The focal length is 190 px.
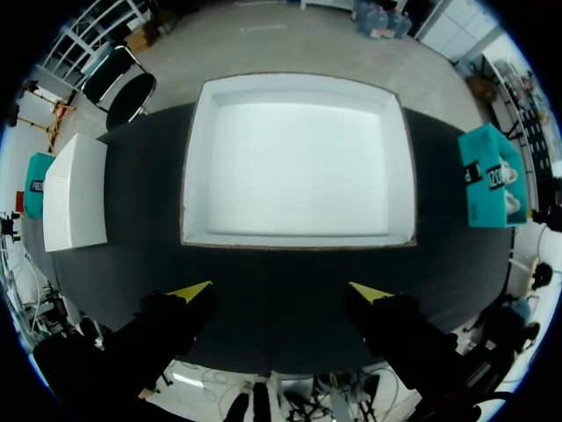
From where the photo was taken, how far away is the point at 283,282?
1.142 feet

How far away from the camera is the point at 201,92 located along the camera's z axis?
0.254 m

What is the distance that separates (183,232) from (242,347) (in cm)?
30.4

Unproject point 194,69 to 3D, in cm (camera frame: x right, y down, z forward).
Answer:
(-59.7, -100.2, 87.7)

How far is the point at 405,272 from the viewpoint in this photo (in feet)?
1.136

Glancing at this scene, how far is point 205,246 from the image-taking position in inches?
9.80

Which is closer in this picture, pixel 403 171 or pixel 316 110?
pixel 403 171

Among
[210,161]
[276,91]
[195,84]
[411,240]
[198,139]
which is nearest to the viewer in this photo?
[411,240]

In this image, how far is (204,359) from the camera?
1.138ft

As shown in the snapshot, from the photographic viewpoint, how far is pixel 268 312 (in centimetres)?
34.8

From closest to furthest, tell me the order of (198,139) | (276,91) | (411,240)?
(411,240) → (198,139) → (276,91)

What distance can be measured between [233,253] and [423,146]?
52.6 centimetres

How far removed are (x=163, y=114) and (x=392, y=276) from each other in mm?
675

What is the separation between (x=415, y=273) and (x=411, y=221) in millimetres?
190

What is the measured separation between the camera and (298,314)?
0.347 m

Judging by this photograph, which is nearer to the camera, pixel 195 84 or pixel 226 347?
pixel 226 347

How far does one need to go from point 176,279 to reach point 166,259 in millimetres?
48

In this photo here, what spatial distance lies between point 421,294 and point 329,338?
0.260 meters

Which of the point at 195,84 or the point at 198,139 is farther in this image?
the point at 195,84

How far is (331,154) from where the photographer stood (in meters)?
0.347

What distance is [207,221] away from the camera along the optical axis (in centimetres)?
34.0

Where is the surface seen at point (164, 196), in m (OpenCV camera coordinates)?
(-0.257, -0.042, 0.350)

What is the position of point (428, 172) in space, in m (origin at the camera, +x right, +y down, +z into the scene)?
(0.368, -0.107, 0.349)
